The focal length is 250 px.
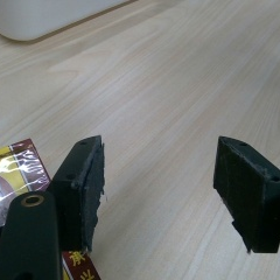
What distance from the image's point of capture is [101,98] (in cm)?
20.0

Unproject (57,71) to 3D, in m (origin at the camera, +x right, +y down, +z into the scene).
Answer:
(-0.066, -0.055, 0.202)

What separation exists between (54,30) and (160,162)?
0.152 meters

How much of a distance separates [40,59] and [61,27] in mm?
39

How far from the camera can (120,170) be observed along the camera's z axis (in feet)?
0.566

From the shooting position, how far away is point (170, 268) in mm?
149

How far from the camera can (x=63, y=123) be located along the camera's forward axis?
0.180 meters

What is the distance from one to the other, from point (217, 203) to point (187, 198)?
2.3 centimetres

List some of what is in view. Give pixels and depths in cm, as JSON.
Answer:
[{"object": "white tub", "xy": [36, 17], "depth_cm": 19.0}]

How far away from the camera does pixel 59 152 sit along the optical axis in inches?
6.60

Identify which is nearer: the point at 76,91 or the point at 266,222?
the point at 266,222

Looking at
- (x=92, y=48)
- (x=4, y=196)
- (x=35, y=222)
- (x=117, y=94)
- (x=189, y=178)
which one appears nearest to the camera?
(x=35, y=222)

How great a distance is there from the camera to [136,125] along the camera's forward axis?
19.6 cm

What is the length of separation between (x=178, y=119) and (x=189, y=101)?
0.024 m

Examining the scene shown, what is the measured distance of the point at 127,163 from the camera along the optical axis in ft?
0.580

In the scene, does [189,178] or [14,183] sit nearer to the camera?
[14,183]

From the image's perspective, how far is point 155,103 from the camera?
21.4 centimetres

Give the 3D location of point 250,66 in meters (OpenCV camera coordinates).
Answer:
(0.122, -0.082, 0.282)
